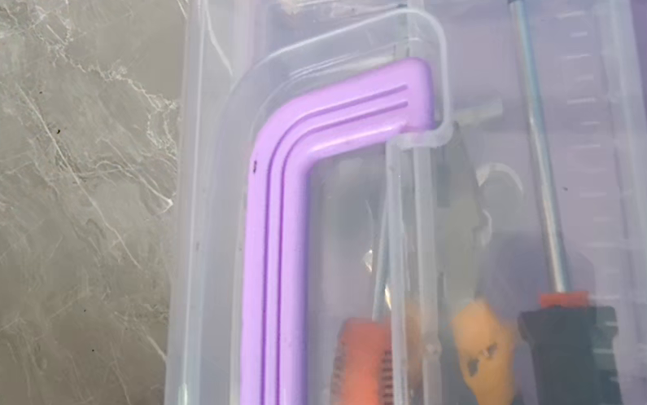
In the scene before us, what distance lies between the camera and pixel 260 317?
149 mm

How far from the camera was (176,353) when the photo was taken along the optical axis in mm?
289

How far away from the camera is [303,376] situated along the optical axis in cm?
14.6

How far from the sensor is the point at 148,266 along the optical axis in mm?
310

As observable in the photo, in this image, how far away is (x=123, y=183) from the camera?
0.323 metres

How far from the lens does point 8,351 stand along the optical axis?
1.108ft

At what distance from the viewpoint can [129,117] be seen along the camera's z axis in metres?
0.328

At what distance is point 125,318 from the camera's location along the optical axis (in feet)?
1.018
